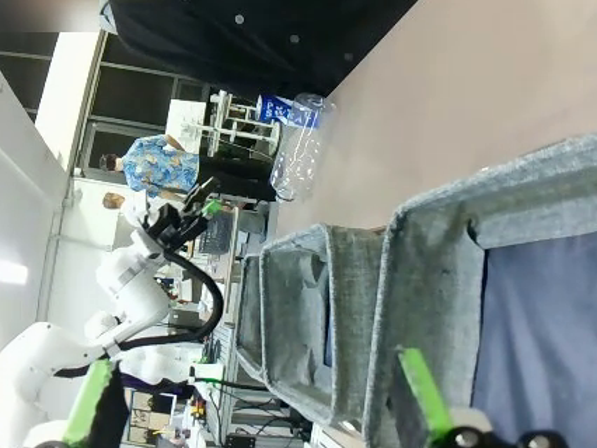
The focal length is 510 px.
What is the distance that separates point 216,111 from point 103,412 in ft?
18.126

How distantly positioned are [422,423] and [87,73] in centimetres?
602.6

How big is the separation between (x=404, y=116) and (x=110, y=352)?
75.5 cm

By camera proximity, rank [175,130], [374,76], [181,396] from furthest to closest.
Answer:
1. [175,130]
2. [181,396]
3. [374,76]

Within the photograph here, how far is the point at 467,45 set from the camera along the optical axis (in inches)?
19.60

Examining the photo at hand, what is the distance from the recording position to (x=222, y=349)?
8.229 feet

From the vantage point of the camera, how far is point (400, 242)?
436mm

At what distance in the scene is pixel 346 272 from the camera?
20.29 inches

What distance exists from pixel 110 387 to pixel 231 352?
7.701 feet

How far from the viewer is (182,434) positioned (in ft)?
9.310

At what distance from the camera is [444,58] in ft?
1.787

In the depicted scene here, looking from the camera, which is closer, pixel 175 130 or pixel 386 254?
pixel 386 254

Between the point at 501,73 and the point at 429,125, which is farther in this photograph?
the point at 429,125

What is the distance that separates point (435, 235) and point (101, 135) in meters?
5.645

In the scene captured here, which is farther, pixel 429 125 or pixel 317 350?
pixel 317 350

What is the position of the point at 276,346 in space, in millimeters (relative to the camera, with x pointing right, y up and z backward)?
(-32, -189, -764)

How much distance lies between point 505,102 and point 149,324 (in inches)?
32.32

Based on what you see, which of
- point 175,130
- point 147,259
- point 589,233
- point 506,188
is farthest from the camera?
point 175,130

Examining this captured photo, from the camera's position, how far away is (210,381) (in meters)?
2.290

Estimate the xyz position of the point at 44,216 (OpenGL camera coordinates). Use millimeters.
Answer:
(-2682, 78, -4878)

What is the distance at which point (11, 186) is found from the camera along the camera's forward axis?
389.5cm

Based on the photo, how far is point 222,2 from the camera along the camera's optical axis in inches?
30.69

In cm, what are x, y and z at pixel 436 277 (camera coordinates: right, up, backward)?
(12.7, -4.9, -45.0)
